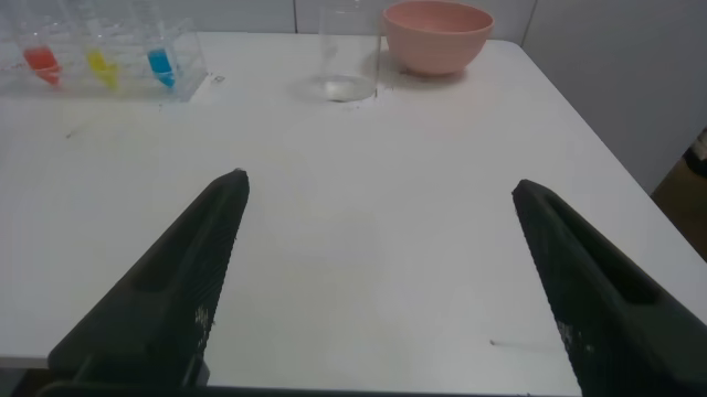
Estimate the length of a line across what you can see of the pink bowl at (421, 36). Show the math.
Actual size: about 12.5 cm
Edges: (388, 38), (487, 38)
Apparent size = 487 - 388 = 99 px
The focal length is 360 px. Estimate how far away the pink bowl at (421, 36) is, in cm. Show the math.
Distance from the camera = focal length * actual size / apparent size = 360 * 12.5 / 99 = 45.5 cm
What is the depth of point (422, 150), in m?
0.377
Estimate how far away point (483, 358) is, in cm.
21.8
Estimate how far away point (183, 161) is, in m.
0.356
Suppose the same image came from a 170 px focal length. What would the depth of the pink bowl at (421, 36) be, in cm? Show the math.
Distance from the camera = focal length * actual size / apparent size = 170 * 12.5 / 99 = 21.5 cm
